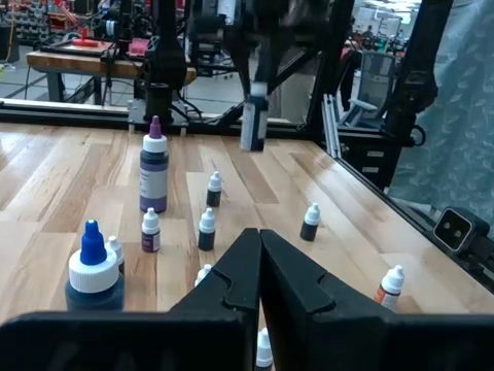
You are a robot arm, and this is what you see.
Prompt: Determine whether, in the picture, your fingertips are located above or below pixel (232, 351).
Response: Above

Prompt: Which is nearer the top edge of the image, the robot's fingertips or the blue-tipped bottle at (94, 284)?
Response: The robot's fingertips

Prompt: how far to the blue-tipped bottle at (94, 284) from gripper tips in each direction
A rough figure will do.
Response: Left: 90 mm, down: 61 mm, forward: 63 mm

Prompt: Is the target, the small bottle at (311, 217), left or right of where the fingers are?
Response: Right

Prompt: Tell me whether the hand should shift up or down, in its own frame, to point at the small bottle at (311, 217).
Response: Down

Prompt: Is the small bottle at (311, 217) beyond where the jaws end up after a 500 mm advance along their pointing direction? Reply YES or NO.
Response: NO

